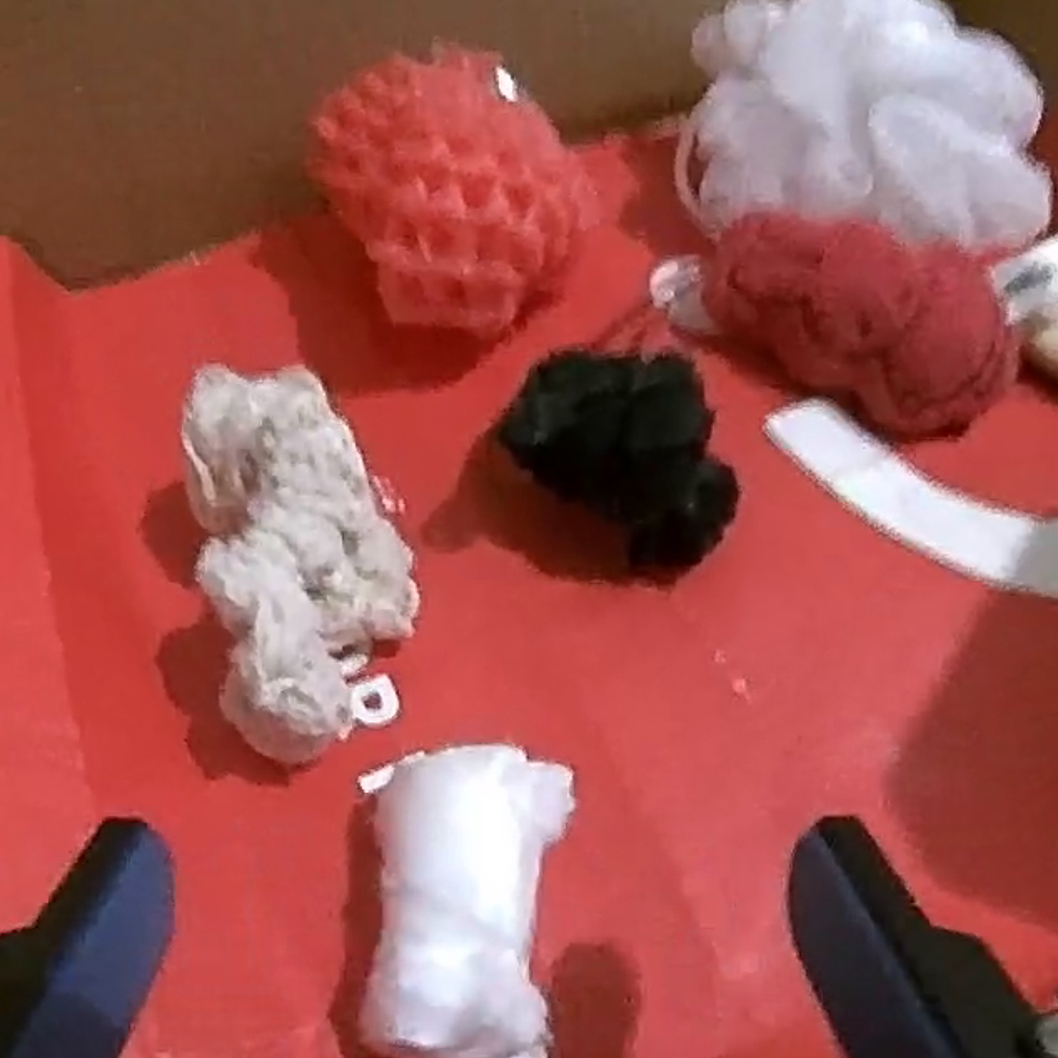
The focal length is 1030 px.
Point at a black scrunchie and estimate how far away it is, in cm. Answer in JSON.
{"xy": [609, 436], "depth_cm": 17.2}
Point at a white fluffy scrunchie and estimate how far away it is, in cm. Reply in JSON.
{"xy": [304, 571], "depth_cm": 16.3}
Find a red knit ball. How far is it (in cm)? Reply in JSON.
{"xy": [888, 322], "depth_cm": 20.0}
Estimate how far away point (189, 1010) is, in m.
0.141
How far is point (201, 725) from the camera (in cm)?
17.6
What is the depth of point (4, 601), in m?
0.167
